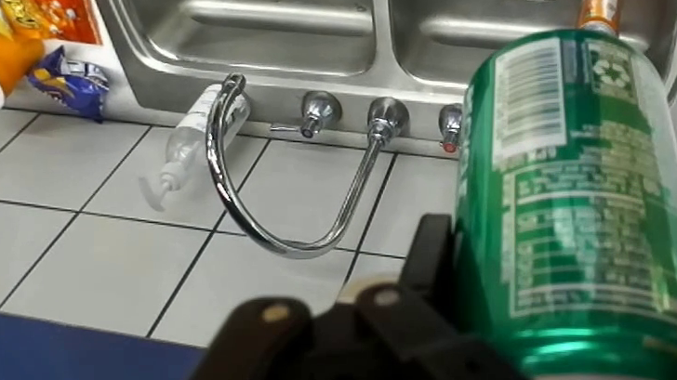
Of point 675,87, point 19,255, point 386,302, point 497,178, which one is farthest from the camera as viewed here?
point 19,255

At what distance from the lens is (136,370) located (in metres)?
0.372

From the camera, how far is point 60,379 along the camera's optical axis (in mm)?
374

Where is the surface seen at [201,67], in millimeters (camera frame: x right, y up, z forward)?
(-192, 177, 1016)

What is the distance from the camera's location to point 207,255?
2.961 feet

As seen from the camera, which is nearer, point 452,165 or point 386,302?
point 386,302

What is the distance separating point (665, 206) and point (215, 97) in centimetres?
88.7

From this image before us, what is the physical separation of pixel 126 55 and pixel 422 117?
0.443 meters

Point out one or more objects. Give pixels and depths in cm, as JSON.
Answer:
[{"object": "can", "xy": [576, 208], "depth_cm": 13.0}]

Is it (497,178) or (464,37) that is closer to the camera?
(497,178)

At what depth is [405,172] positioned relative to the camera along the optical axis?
97.7 centimetres

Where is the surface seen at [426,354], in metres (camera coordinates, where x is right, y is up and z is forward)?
(0.013, -0.024, 0.097)

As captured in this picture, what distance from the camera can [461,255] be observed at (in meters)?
0.144

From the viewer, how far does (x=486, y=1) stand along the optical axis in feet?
3.044

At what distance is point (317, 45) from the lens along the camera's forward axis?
3.297ft

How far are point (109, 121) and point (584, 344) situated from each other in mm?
1114

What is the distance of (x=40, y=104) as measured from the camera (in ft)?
3.842

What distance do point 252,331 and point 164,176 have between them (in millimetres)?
820
